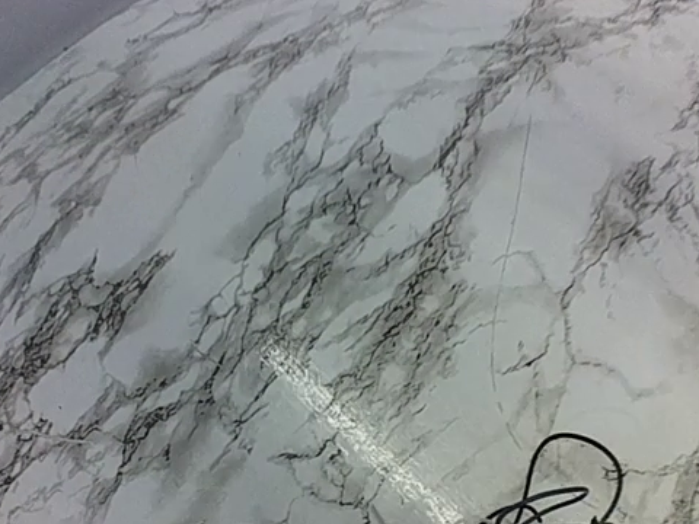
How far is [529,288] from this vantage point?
0.240 meters

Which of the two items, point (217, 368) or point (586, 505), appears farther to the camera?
point (217, 368)

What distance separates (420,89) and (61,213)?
0.262 m

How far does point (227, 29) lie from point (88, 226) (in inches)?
8.17

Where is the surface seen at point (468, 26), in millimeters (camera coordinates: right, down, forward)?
(90, -189, 355)

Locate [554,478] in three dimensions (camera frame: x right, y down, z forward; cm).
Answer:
(9.2, 9.7, 19.3)

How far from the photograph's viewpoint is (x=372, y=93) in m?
0.322

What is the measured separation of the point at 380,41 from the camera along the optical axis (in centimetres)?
35.3

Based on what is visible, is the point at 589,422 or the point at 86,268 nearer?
the point at 589,422

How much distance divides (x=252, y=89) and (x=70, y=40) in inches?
10.72

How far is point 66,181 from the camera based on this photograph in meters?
0.321

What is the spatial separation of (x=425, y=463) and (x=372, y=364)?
0.054 m

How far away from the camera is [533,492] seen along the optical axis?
191mm

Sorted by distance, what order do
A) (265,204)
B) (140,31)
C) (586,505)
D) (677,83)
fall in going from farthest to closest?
(140,31)
(677,83)
(265,204)
(586,505)

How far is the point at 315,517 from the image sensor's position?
198mm

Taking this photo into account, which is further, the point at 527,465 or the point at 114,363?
the point at 114,363

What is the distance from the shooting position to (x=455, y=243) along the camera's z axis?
0.258m

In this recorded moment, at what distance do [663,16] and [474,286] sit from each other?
356 millimetres

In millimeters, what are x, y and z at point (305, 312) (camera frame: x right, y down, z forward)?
(-23, 25, 248)

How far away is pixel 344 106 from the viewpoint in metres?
0.319

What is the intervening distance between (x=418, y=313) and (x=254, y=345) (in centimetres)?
8.4

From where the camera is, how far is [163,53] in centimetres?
38.3

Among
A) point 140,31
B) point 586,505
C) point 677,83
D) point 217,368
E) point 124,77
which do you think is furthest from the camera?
point 140,31
